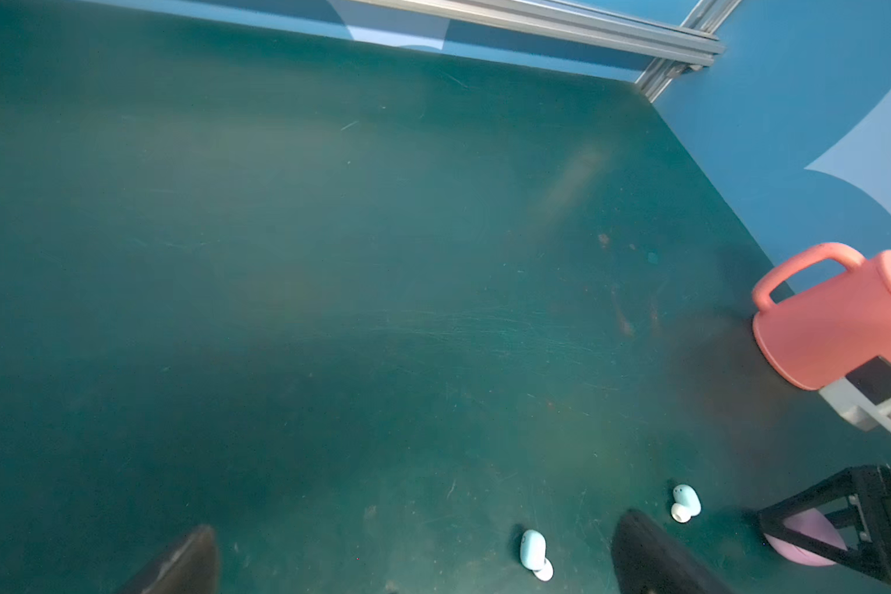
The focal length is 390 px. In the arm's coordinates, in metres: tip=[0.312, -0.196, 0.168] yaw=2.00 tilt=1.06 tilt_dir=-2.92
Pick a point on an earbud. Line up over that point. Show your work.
Earbud: pixel (533, 554)
Going straight down, the gripper lands at: (314, 549)
Error right in the image ≈ 0.139 m
Error up in the image ≈ -0.002 m
Image right, in the arm's axes = (cos(yaw), sin(yaw)) = (cos(2.00), sin(2.00)) = (-0.416, 0.909)
Image up, in the arm's axes = (-sin(yaw), cos(yaw)) = (-0.909, -0.416)
Move = error right × image right + error up × image up = 0.139 × (-0.416, 0.909) + (-0.002) × (-0.909, -0.416) = (-0.056, 0.127) m
Goal = tip + move = (0.312, -0.196) + (-0.056, 0.127) = (0.256, -0.069) m
Length of the move = √((-0.056)² + 0.127²) = 0.139 m
Lined up to begin with (within 0.02 m)? 0.139 ≥ 0.02, so no
